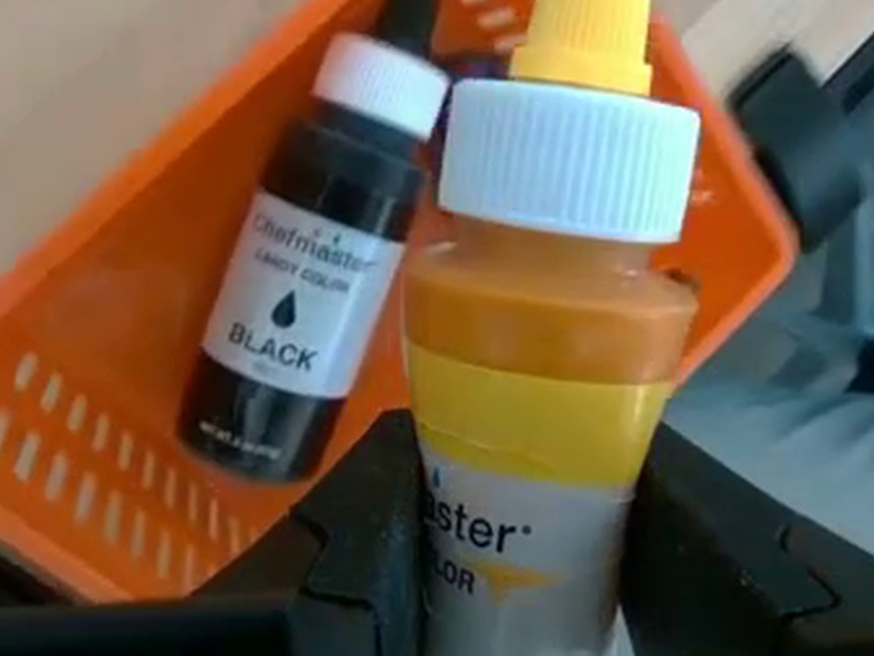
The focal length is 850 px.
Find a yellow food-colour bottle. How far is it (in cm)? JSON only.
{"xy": [550, 321], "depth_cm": 8.1}
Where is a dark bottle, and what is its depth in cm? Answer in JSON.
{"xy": [318, 246], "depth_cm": 17.6}
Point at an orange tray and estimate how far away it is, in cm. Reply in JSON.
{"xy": [24, 417], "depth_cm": 16.7}
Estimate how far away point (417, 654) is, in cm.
8.0
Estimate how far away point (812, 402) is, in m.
0.713
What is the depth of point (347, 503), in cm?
7.8
